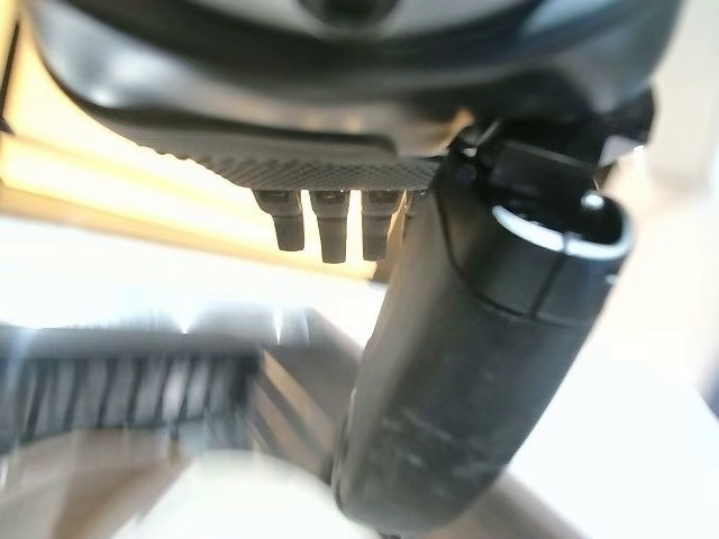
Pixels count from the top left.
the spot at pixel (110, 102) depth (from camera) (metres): 0.051
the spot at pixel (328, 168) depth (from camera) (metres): 0.069
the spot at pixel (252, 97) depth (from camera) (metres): 0.048
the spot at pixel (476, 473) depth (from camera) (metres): 0.071
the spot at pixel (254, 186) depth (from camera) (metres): 0.082
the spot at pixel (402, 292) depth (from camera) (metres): 0.063
